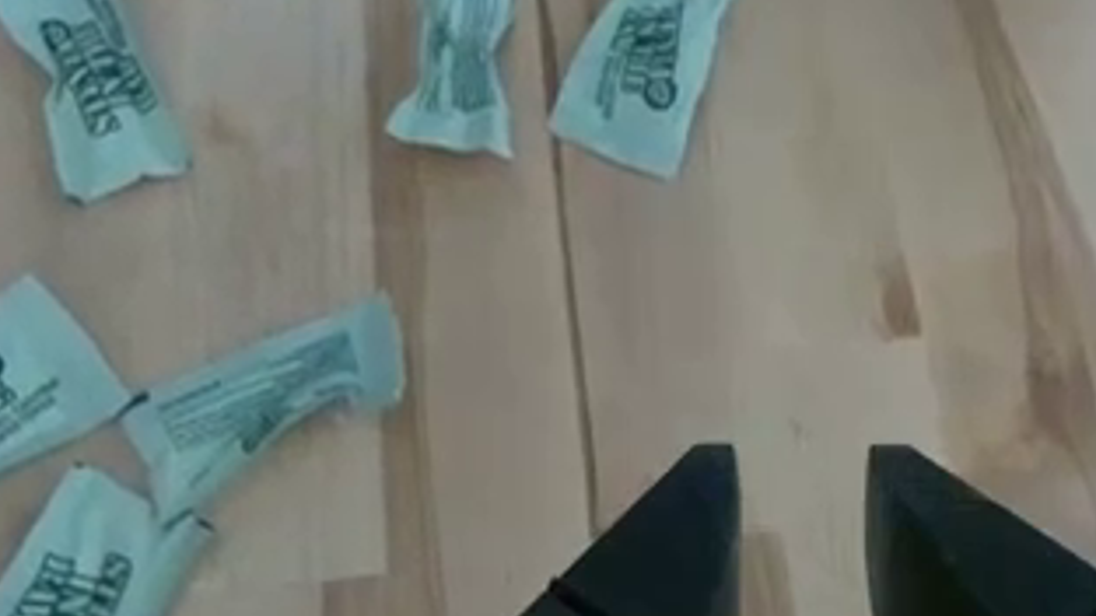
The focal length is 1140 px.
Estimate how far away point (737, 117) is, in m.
0.297
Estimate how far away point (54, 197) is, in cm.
25.2
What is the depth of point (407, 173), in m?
0.272
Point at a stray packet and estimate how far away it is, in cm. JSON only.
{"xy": [19, 390], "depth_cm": 23.5}
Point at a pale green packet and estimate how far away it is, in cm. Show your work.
Pixel: (323, 365)
Edge pixels: (144, 463), (399, 347)
Size in the image = √((399 - 144)² + (463 - 347)²) = 280 px
Physical size ≈ 5.7 cm
Depth = focal length × physical size / size in the image = 1140 × 5.7 / 280 = 23.2 cm
